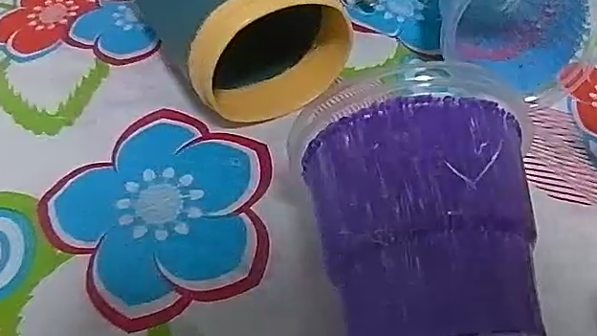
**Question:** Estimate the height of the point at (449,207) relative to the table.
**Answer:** 59 mm.

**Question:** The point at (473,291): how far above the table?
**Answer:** 53 mm.

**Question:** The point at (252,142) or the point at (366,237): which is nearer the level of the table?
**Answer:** The point at (252,142).

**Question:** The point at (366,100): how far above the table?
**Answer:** 66 mm.

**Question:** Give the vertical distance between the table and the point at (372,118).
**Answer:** 64 mm.

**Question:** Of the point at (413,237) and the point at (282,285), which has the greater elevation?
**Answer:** The point at (413,237).

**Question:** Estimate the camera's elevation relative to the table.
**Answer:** 168 mm.

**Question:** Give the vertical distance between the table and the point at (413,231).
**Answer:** 55 mm.

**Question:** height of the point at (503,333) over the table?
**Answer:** 50 mm.

